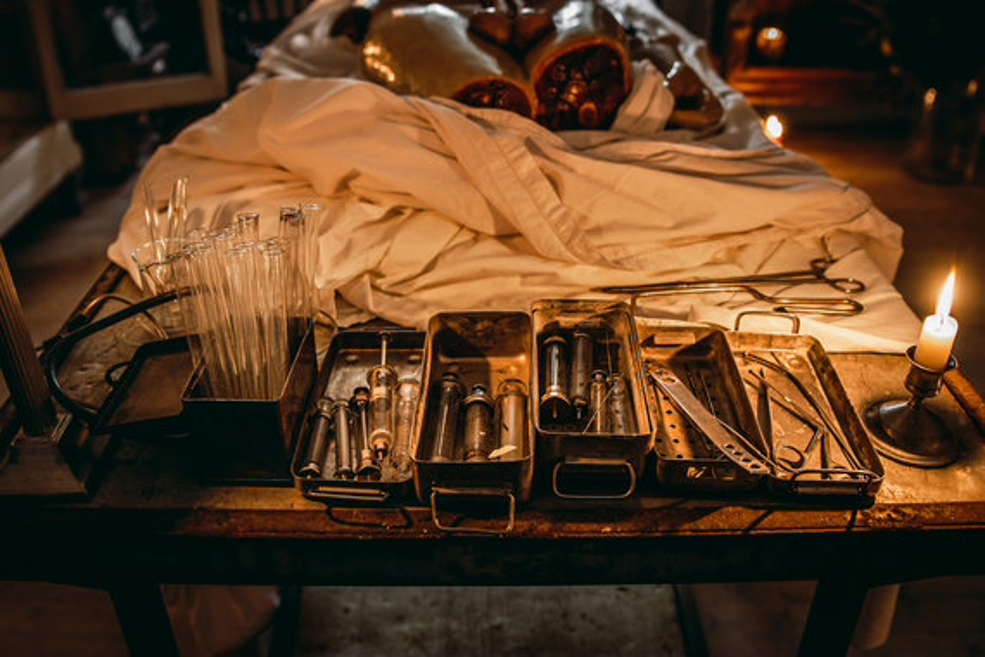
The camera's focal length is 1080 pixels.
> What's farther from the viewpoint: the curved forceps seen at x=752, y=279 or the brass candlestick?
The curved forceps.
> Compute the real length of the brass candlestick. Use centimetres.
~8.6 centimetres.
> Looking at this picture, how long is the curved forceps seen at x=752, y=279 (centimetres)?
~23.8 centimetres.
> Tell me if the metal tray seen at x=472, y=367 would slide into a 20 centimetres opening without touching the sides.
Yes.
